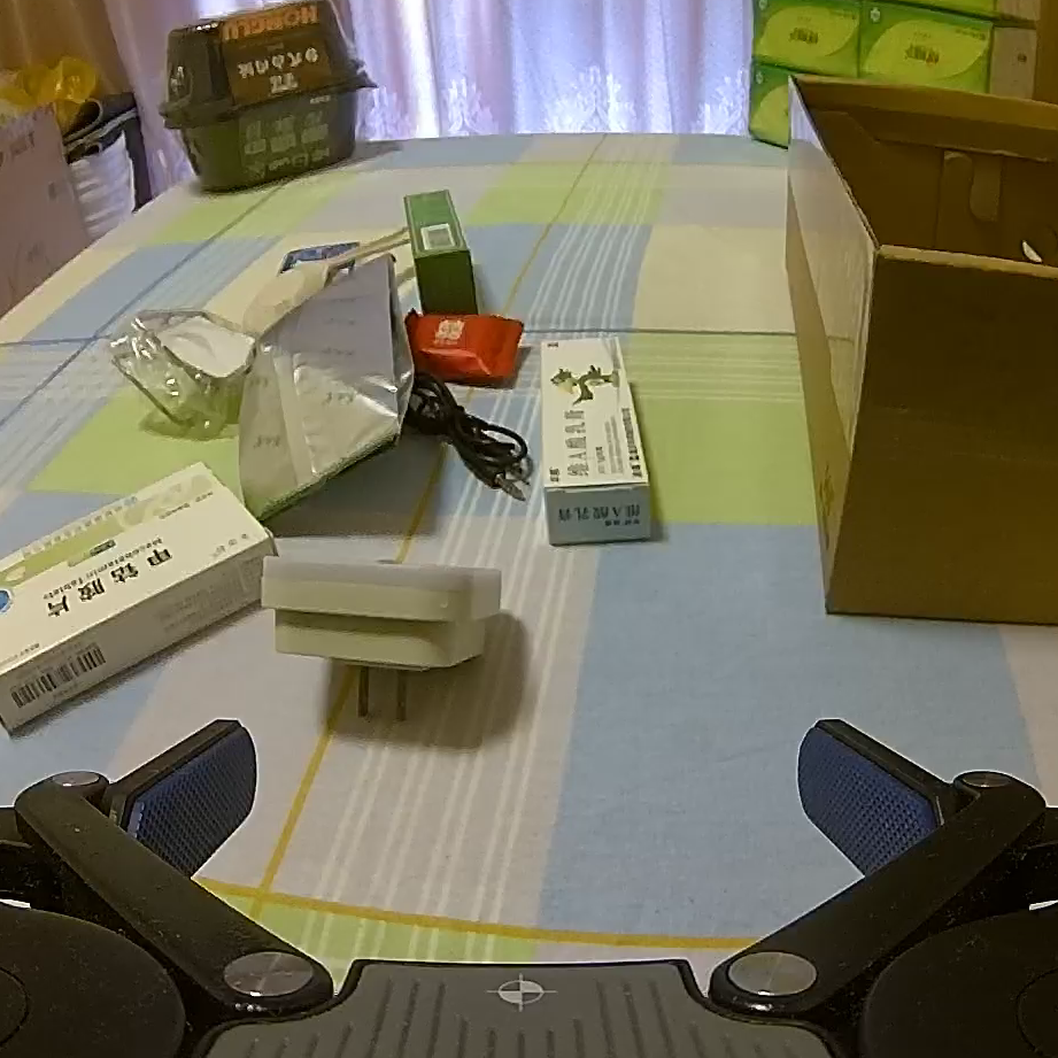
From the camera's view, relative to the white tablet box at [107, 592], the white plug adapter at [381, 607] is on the right.
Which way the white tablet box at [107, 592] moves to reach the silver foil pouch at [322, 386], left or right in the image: right.
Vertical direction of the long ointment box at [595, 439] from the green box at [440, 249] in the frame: down
